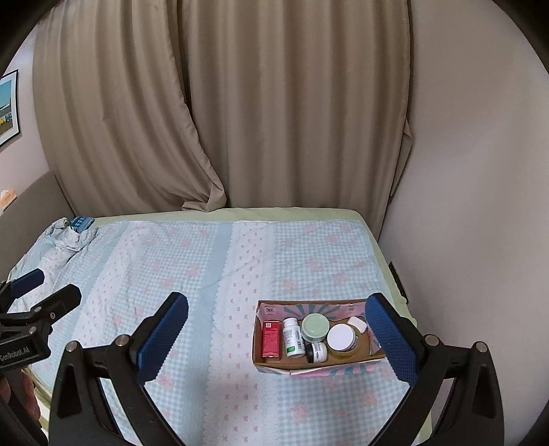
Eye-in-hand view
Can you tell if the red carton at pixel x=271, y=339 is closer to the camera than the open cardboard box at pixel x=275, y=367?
nope
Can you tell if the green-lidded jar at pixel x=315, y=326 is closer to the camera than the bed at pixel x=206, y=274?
yep
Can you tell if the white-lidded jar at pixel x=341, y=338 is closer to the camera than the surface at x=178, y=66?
yep
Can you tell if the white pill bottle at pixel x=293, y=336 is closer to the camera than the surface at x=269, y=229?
yep
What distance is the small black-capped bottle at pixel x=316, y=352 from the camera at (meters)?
That's 0.43 meters.
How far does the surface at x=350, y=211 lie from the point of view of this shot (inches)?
The surface at x=350, y=211 sits about 37 inches away.
